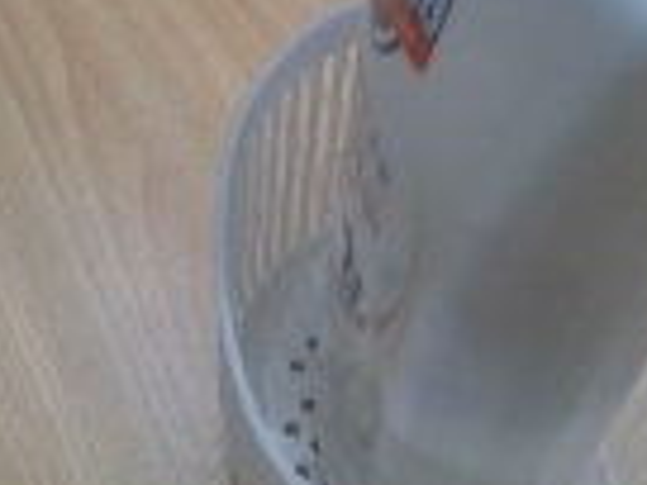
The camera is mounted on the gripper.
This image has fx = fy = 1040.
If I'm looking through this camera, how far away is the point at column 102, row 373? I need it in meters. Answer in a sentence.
The distance between the lens and the point at column 102, row 373 is 0.283m.
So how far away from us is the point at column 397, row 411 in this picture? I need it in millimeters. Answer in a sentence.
Looking through the camera, the point at column 397, row 411 is about 185mm away.
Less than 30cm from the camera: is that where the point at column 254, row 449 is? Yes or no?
Yes.
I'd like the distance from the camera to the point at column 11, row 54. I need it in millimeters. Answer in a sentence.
Looking through the camera, the point at column 11, row 54 is about 349mm away.
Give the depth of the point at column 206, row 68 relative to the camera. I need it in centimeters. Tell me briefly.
The point at column 206, row 68 sits 34.9cm from the camera.
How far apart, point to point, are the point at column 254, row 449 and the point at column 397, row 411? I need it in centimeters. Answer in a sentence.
The distance of the point at column 254, row 449 from the point at column 397, row 411 is about 2.7cm.
